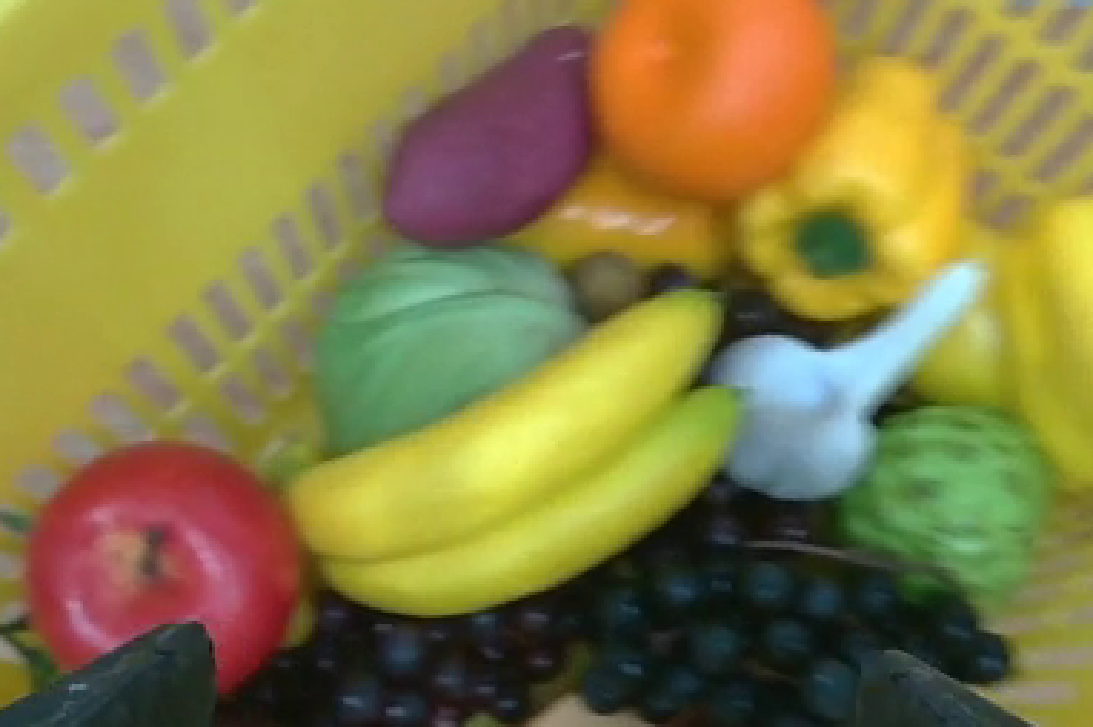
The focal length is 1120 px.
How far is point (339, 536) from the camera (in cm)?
34.6
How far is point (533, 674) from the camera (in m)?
0.399
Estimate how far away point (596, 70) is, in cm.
35.6
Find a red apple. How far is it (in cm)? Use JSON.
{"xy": [161, 553], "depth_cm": 31.3}
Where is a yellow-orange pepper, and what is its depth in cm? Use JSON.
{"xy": [862, 181], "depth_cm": 35.7}
